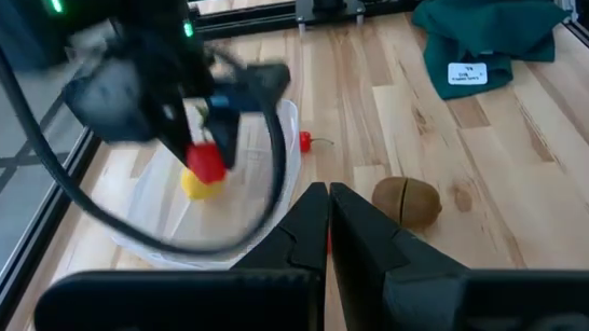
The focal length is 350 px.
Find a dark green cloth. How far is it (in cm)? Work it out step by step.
Location: (489, 23)
Edges: (425, 61), (548, 0)
Apparent size = √((548 - 425)² + (61 - 0)²) = 137 px
Actual size ≈ 19.6 cm
Depth = focal length × actual size / apparent size = 350 × 19.6 / 137 = 50.1 cm
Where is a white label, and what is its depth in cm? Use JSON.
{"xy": [465, 73], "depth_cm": 50.1}
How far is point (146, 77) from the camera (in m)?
0.242
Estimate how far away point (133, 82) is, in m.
0.239
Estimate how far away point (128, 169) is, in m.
0.478
